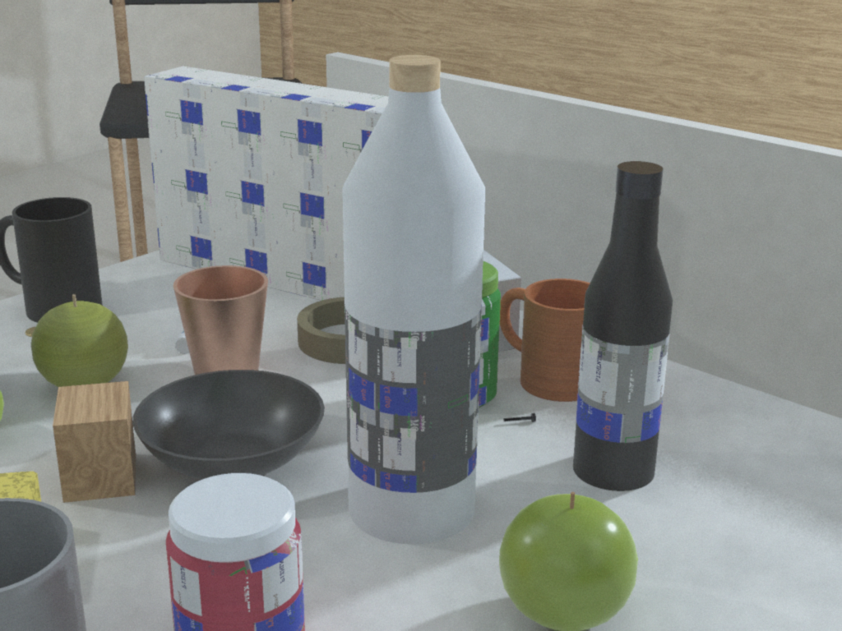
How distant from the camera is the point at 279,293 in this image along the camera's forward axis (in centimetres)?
116.2

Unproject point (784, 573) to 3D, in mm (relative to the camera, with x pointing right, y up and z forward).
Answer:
(232, -166, 747)

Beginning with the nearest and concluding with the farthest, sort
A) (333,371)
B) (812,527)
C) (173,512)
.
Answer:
(173,512) < (812,527) < (333,371)

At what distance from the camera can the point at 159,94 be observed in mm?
1160

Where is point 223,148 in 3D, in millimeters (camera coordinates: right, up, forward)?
(-194, 164, 1142)

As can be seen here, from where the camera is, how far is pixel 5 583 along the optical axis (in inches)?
26.99

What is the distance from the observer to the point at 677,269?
1.157 metres

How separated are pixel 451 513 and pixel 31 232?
509mm

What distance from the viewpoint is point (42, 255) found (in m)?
1.061

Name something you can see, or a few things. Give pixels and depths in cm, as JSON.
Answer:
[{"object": "bottle", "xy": [413, 316], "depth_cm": 70.6}, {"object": "block", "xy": [94, 441], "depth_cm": 80.1}]

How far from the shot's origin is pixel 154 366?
3.319 ft

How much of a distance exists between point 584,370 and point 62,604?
1.251 ft

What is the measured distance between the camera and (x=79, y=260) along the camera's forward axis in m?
1.076

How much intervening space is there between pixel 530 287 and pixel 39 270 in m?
0.451

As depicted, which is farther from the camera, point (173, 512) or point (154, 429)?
point (154, 429)

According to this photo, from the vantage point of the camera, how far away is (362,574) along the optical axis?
0.742 m

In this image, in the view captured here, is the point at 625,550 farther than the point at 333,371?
No

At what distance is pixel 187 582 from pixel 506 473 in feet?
1.016
